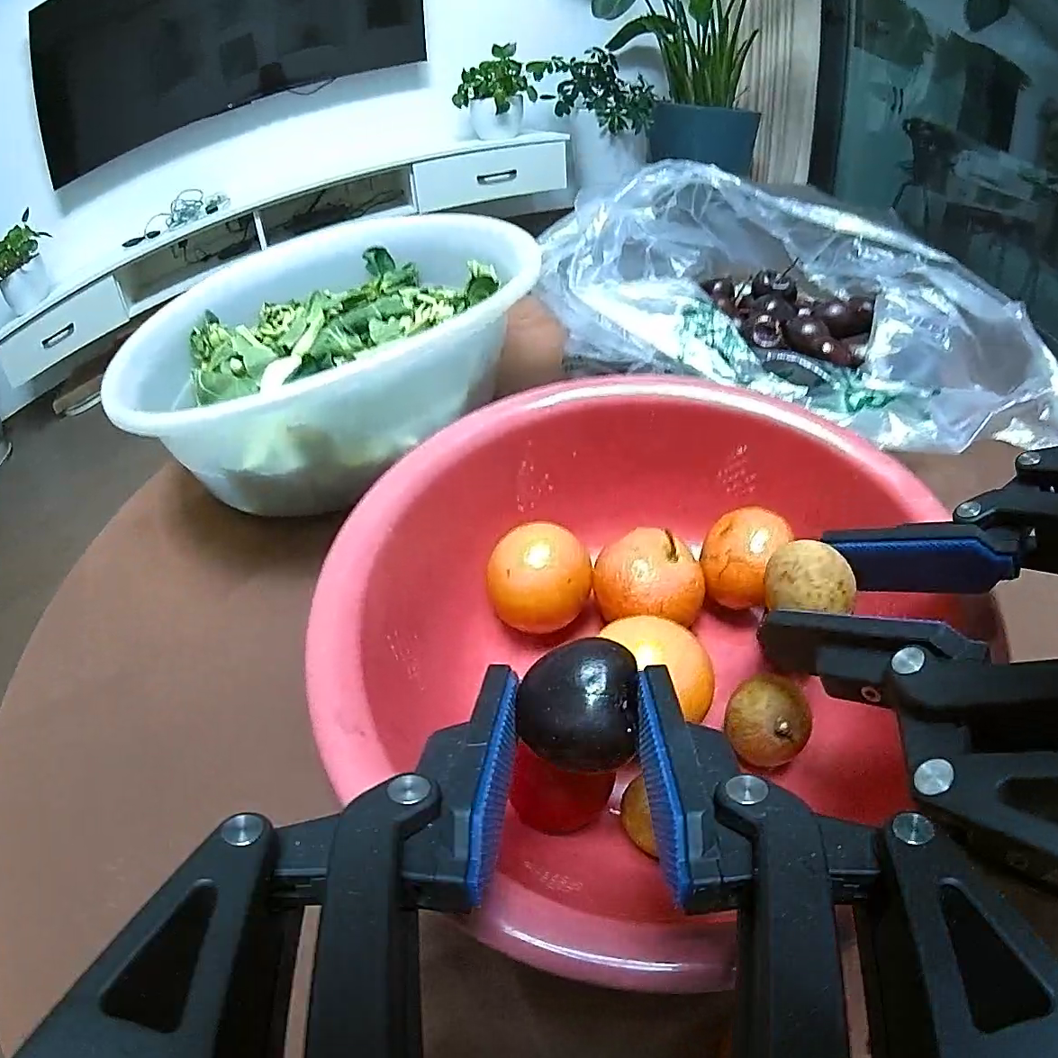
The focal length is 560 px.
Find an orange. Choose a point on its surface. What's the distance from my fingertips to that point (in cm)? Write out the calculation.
Where the fingertips would meet: pixel (573, 695), depth ≈ 13.1 cm
Orange: pixel (539, 569), depth ≈ 18.4 cm
Forward = object depth − fingertip depth = 18.4 − 13.1 = 5.3 cm
Right of the fingertips ≈ -1.1 cm
Down from the fingertips ≈ -2.8 cm
Total distance = √(forward² + right² + down²) = √(5.3² + (-1.1)² + (-2.8)²) = 6.1 cm
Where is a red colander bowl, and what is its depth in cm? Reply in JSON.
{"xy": [404, 634], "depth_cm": 16.3}
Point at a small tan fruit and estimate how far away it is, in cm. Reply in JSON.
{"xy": [809, 577], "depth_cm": 13.9}
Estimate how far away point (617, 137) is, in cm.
201.2
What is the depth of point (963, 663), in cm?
8.9
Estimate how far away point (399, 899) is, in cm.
5.5
